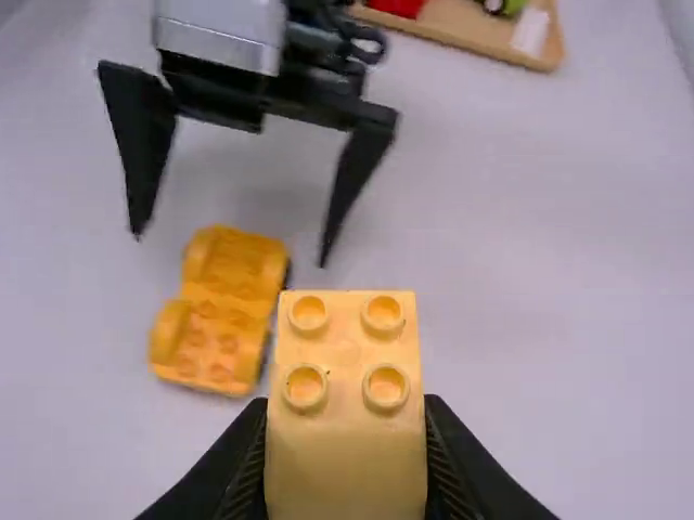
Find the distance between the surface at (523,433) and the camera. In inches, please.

10.1 inches

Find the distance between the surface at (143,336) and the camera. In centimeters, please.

23.9 centimeters

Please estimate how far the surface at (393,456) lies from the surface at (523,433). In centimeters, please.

21.1 centimeters

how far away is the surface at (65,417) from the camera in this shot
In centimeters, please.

21.2 centimeters

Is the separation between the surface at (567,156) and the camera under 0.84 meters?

yes

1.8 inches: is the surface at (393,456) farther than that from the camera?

yes

